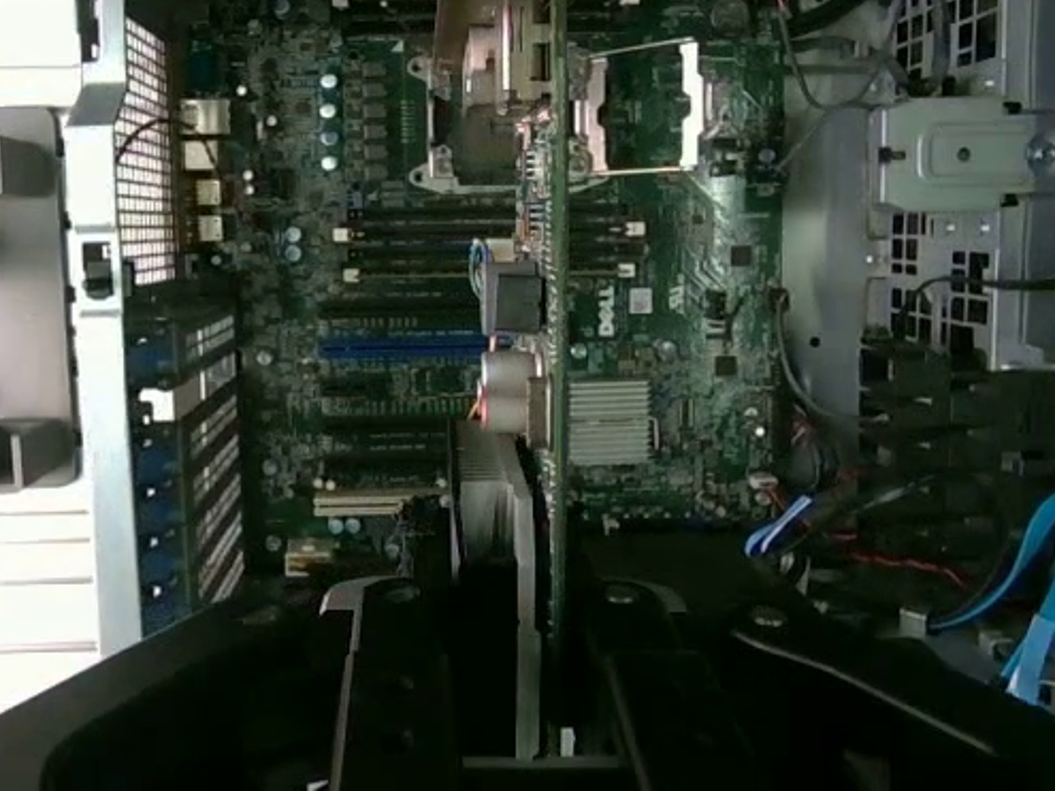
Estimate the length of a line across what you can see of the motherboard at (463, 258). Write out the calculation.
Physical size ≈ 29.4 cm
Edges: (216, 264), (776, 252)
Size in pixels = √((776 − 216)² + (264 − 252)²) = 560 px
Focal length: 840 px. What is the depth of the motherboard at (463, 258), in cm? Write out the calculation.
Distance = focal length × physical size ÷ size in pixels = 840 × 29.4 ÷ 560 = 44.1 cm
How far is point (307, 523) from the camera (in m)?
0.450
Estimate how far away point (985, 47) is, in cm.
36.9
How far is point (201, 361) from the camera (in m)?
0.372
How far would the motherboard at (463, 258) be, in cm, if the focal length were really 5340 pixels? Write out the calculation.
Distance = focal length × physical size ÷ size in pixels = 5340 × 29.4 ÷ 560 = 280.4 cm
